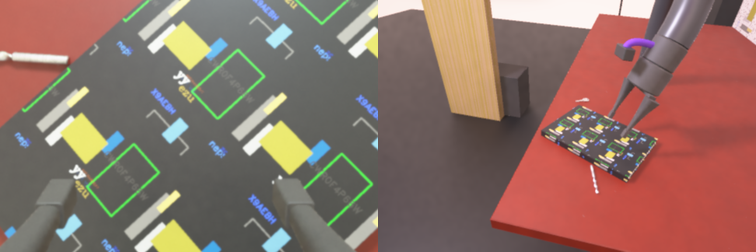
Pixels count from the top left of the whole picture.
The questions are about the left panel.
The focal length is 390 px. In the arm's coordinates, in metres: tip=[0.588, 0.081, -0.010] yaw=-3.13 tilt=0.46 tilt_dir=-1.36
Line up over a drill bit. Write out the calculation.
Drill bit: at (14, 56)
Spot straight below the gripper: (182, 186)
Error right in the image ~ -0.100 m
Error up in the image ~ 0.074 m
Image right, in the arm's axes = (cos(yaw), sin(yaw)) = (cos(-3.13), sin(-3.13)) = (-1.000, -0.012)
Image up, in the arm's axes = (-sin(yaw), cos(yaw)) = (0.012, -1.000)
Move = error right * image right + error up * image up = -0.100 * (-1.000, -0.012) + 0.074 * (0.012, -1.000) = (0.101, -0.073) m
Target = tip + move = (0.588, 0.081) + (0.101, -0.073) = (0.689, 0.008) m
Distance to move = sqrt(0.101**2 + (-0.073)**2) = 0.125 m
Lined up to begin with (within 0.02 m)? 0.125 >= 0.02, so no
